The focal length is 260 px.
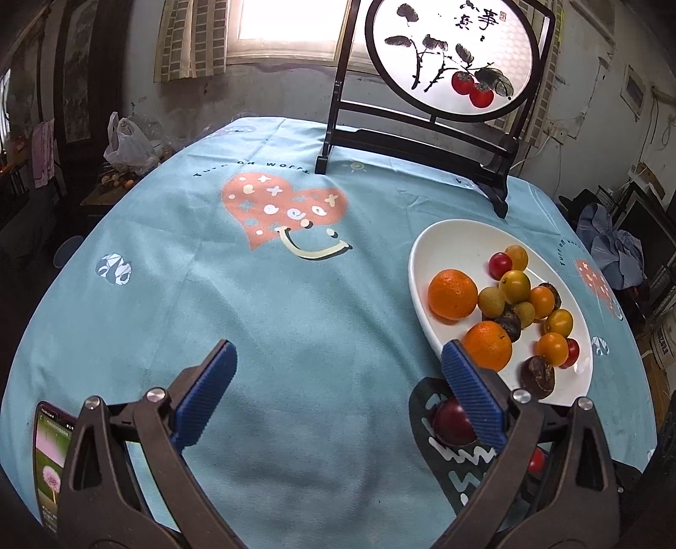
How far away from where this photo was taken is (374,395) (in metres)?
0.170

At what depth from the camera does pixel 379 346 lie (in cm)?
19.8

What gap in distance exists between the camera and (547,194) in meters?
0.985

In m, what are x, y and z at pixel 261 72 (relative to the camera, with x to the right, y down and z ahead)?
(-0.313, -0.795, 0.804)

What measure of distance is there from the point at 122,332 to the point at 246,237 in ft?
0.505

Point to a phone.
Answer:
(48, 460)

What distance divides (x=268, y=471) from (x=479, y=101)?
542 mm

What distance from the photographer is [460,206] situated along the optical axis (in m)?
0.388

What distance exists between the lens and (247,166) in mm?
346

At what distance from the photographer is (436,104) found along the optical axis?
35.9cm

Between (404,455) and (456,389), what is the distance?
0.092 metres

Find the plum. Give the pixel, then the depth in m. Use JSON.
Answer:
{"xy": [452, 422], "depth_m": 0.137}

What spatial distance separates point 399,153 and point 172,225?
382 millimetres

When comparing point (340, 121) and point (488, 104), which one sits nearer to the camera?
point (488, 104)

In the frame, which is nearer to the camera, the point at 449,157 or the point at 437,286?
the point at 437,286

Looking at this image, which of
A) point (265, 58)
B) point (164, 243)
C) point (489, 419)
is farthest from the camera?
point (265, 58)

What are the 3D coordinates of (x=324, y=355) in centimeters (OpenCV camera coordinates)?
(-1.0, 6.5, 18.5)

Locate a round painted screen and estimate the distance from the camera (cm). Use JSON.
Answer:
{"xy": [452, 58], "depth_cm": 29.2}

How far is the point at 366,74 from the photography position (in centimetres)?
80.4

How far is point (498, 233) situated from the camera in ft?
0.987
